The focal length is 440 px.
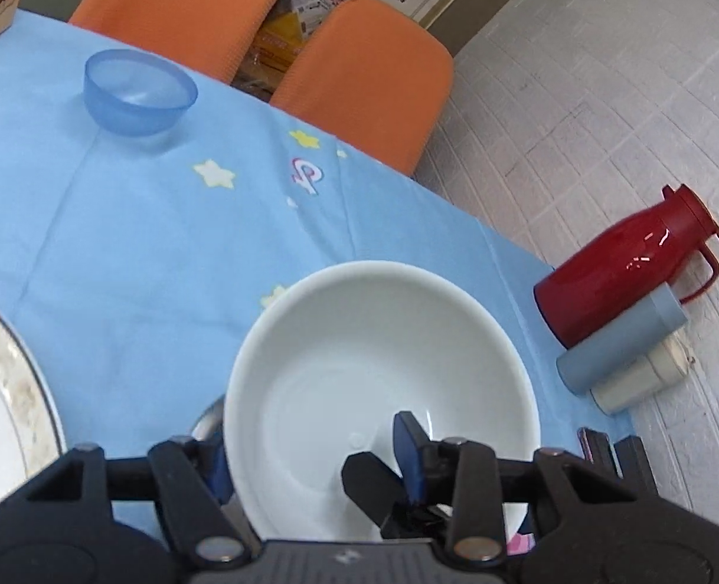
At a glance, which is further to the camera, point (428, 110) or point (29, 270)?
point (428, 110)

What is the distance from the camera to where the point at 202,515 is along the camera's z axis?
66 millimetres

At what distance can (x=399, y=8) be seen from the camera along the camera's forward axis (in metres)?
1.160

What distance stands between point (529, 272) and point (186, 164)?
537 mm

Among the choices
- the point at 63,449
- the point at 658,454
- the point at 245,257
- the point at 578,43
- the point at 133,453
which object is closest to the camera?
the point at 63,449

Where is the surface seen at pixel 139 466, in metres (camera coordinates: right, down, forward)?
(-0.049, 0.038, 0.084)

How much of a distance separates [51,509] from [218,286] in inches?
8.77

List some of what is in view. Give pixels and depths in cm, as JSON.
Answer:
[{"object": "white bowl", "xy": [383, 377], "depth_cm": 17.8}, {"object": "red thermos", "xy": [626, 265], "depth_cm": 52.4}, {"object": "blue plastic bowl", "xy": [140, 91], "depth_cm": 33.2}, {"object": "grey-blue flask", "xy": [626, 344], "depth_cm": 46.1}]

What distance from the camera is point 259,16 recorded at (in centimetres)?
70.1

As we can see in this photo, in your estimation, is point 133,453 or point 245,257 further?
point 245,257

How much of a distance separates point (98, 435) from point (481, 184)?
0.975 metres

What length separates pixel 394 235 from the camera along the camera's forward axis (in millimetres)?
455

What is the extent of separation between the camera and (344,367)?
17.3 cm

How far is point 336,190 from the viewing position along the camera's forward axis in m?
0.438

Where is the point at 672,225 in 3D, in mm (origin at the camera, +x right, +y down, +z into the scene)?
(424, -96, 482)

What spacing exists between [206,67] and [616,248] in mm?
763

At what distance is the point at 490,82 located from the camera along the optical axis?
1.081 m

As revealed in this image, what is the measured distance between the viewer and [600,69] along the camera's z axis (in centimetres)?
77.1
